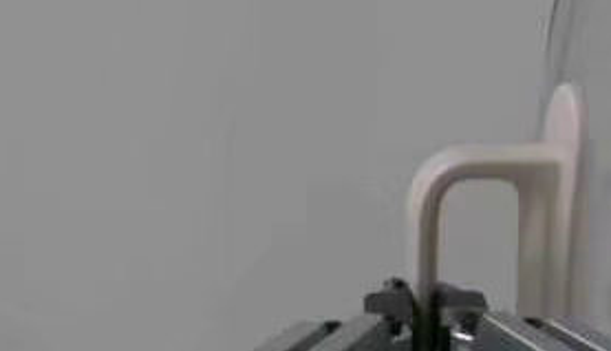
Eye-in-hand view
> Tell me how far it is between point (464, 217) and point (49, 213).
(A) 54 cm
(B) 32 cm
(B) 32 cm
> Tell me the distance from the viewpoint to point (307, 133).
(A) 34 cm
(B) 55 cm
(B) 55 cm
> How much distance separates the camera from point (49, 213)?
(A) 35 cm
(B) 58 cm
(B) 58 cm
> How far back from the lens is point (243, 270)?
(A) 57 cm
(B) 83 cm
(A) 57 cm
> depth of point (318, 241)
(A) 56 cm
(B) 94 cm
(A) 56 cm
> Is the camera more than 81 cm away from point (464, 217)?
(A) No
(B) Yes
(A) No
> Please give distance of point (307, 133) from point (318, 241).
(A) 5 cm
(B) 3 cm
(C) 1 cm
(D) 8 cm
(D) 8 cm
